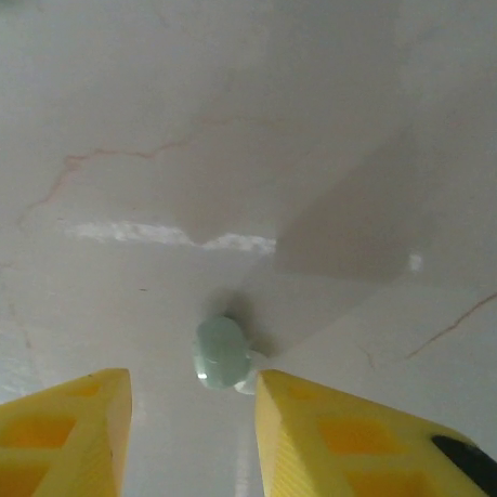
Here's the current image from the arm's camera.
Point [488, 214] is 0 cm above the work surface.
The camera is 9 cm above the work surface.
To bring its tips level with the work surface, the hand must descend 3 cm.
